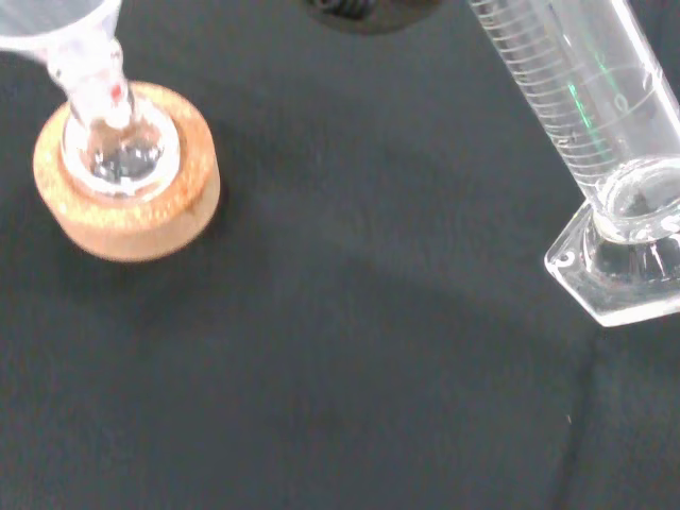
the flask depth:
276 mm
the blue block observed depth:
no blue block in view
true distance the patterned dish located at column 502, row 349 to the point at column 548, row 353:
patterned dish not found
